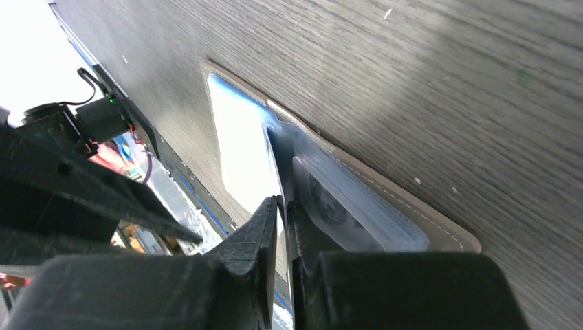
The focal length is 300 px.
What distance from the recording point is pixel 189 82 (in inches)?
8.34

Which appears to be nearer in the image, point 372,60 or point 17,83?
point 372,60

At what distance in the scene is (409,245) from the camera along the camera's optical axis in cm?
9.3

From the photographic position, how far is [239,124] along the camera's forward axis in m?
0.16

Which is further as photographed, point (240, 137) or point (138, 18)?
point (138, 18)

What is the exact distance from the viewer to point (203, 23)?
5.93 inches

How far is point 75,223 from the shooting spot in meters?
0.18

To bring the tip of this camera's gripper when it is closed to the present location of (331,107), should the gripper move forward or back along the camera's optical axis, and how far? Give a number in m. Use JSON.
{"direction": "back", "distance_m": 0.039}

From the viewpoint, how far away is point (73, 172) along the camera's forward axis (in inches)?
6.25

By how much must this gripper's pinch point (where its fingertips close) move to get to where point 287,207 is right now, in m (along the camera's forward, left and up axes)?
(-0.016, -0.003, 0.000)

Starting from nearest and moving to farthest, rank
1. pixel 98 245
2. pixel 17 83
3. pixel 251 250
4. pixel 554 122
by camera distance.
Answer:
pixel 554 122 < pixel 251 250 < pixel 98 245 < pixel 17 83

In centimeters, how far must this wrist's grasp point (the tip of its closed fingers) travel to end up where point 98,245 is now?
10.5

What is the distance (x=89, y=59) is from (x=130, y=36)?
1.278 ft

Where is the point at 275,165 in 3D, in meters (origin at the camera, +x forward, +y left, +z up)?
(0.142, 0.006, 0.002)

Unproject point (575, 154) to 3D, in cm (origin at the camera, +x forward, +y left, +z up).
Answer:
(6.0, -5.9, 0.3)

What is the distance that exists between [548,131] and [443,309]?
54 millimetres

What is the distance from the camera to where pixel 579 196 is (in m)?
0.06

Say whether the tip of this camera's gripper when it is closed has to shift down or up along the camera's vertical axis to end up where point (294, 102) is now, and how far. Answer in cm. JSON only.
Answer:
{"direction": "up", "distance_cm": 4.6}

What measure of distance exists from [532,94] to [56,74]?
853mm

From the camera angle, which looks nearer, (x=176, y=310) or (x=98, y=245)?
(x=176, y=310)

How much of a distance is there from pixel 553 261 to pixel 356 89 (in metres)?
0.07

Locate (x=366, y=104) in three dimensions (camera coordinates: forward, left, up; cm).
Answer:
(9.6, -2.5, 2.1)

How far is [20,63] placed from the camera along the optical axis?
1.987ft

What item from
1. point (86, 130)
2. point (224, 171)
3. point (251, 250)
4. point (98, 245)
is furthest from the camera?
point (86, 130)

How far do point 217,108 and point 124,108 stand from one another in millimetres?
360

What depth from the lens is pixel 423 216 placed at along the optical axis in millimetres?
95

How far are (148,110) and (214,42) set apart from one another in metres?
0.26
